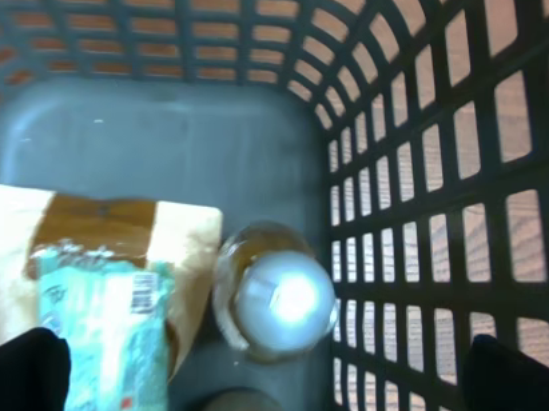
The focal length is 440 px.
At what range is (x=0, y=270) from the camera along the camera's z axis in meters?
0.250

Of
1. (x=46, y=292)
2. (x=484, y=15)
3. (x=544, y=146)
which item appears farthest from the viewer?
(x=46, y=292)

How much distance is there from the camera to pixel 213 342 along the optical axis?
0.284 meters

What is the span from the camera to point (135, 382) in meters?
0.230

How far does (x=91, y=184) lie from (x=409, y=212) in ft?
0.690

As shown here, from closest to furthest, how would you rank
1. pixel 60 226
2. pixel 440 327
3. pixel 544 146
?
pixel 544 146 < pixel 440 327 < pixel 60 226

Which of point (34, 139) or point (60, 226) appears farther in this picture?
point (34, 139)

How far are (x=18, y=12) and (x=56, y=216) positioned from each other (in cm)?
12.0

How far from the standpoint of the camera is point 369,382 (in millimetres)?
230

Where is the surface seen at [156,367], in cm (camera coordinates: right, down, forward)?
(-6.4, 8.9, 23.6)

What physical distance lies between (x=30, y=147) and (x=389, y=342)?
0.856ft

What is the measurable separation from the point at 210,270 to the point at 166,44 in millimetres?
146

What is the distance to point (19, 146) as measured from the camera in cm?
29.1

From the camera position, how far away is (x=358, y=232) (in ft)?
0.831

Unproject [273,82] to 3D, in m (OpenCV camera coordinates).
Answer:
(-0.001, -0.085, 0.299)

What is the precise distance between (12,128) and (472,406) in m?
0.310

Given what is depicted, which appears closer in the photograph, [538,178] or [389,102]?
[538,178]

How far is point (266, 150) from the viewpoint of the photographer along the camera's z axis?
12.33 inches

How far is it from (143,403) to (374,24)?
226 millimetres

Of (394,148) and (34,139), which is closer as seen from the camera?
(394,148)

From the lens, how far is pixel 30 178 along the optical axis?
288 mm

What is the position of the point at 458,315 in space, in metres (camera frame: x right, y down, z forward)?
(0.068, 0.040, 0.161)

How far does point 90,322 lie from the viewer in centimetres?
23.8
